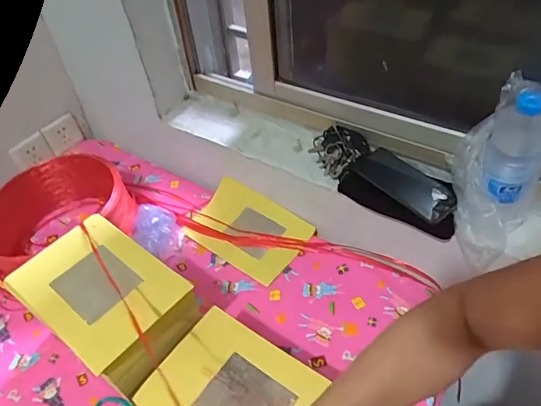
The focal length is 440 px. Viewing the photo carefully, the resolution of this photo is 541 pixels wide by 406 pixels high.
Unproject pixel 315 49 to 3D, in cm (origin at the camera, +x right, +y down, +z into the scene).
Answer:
(13.5, -46.2, 131.4)

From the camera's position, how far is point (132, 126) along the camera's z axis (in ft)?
3.53

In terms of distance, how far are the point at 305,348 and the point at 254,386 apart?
16.6cm

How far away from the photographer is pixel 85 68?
1.01m

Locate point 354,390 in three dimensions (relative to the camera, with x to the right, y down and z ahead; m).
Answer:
(0.061, 0.135, 0.318)

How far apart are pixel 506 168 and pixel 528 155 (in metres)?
0.03

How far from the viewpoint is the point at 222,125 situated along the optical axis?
913 mm

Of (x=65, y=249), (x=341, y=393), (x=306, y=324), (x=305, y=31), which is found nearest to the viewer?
(x=341, y=393)

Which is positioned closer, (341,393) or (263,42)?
(341,393)

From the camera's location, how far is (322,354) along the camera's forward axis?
2.298 ft

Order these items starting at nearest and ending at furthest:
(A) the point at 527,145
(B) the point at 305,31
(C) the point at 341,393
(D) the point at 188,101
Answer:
(C) the point at 341,393
(A) the point at 527,145
(D) the point at 188,101
(B) the point at 305,31

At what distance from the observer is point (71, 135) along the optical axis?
1.11 m

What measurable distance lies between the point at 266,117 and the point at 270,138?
6.3cm

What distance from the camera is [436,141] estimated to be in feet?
2.32

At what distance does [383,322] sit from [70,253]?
50.6 cm

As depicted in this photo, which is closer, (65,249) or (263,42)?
(65,249)

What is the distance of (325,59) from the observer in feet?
4.38

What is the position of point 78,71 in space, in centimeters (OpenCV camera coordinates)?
(-45.0, -31.0, 102.9)

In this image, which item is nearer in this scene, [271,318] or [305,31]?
[271,318]

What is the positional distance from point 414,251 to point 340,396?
1.551ft

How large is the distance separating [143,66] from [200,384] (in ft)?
2.08

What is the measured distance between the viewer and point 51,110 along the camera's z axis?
3.666 feet

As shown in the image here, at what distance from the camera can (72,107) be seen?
111.9 centimetres
